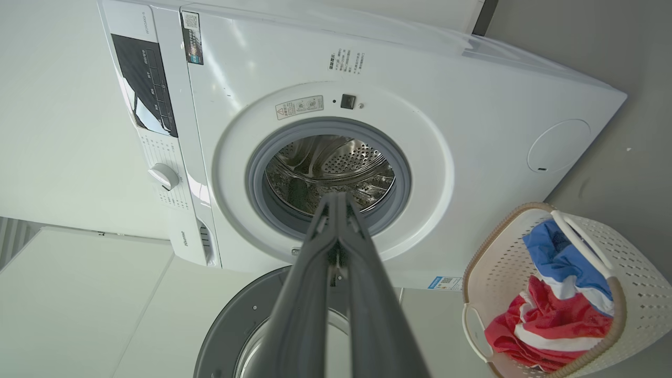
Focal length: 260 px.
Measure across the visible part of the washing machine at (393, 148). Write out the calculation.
Real size ~ 79.7 cm
Endpoints: (129, 123), (571, 166)
Size in the image = sqrt((571 - 129)**2 + (166 - 123)**2) = 444 px
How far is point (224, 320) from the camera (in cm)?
56.6
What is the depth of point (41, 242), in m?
1.384
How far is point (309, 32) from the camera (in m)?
0.340
